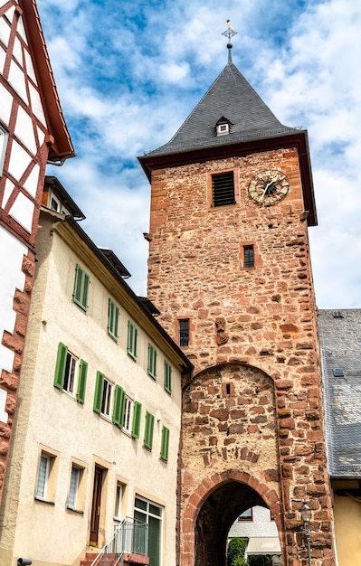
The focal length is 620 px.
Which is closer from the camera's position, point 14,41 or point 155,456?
point 14,41

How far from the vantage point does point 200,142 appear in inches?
822

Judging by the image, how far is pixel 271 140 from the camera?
19.7m

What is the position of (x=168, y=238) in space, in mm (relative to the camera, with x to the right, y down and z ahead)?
(-368, -1401, 19469)

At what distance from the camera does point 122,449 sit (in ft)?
39.8

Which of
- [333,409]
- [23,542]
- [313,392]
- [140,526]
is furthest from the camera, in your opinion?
[333,409]

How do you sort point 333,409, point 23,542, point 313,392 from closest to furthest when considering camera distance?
point 23,542 < point 313,392 < point 333,409

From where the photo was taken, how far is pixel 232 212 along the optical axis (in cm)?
1914

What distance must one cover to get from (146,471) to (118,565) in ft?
10.6

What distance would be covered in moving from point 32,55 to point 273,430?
415 inches

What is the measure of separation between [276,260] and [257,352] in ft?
9.25

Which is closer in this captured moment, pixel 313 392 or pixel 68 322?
pixel 68 322

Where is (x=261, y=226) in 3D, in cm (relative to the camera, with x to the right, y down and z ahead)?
(241, -169, 1862)

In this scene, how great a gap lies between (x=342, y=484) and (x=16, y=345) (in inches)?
422

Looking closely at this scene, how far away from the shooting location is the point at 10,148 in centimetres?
930

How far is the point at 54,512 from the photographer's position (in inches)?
360

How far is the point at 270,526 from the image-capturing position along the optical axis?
34625 mm

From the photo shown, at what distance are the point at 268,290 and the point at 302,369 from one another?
100 inches

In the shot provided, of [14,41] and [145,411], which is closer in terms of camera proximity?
[14,41]

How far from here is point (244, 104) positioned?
22.7m

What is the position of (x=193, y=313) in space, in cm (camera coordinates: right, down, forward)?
(37, 88, 1812)

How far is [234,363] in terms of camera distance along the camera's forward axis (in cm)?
1709

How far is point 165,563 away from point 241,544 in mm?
21000
